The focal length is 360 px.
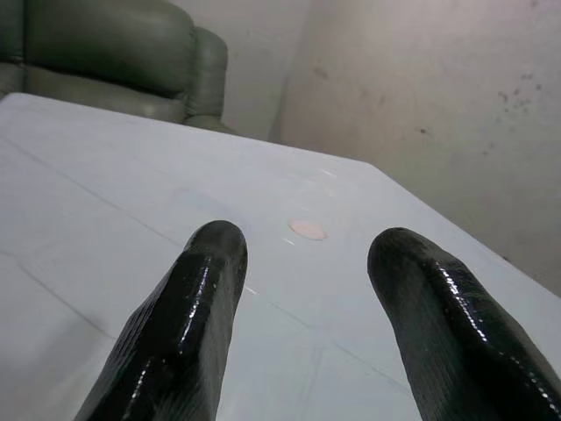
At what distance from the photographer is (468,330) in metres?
0.06

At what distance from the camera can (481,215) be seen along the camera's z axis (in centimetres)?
88.7

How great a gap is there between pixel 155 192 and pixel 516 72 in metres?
0.88

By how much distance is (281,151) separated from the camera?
0.83 metres

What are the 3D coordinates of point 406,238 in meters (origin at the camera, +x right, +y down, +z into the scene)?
(0.031, 0.008, 0.093)

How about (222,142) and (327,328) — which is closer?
(327,328)

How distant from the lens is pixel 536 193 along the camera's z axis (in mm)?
815

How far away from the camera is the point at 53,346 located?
0.697ft

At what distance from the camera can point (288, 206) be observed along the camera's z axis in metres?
0.52

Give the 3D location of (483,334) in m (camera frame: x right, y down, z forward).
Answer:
(0.033, 0.022, 0.060)

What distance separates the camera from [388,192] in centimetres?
77.7

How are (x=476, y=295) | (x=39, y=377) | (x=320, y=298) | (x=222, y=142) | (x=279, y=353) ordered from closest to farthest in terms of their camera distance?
(x=476, y=295)
(x=39, y=377)
(x=279, y=353)
(x=320, y=298)
(x=222, y=142)

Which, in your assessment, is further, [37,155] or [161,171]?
[161,171]

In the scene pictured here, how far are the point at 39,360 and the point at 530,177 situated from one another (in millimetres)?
953

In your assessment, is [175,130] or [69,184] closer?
[69,184]

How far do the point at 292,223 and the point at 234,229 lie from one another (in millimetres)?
375

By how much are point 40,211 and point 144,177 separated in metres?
0.15

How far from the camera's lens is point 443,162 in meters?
0.98

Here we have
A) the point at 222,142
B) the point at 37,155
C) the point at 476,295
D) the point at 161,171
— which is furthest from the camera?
the point at 222,142

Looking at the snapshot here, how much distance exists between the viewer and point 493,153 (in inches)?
34.59

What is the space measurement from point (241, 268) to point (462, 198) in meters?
0.95

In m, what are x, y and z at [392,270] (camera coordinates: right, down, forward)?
(0.027, 0.016, 0.091)
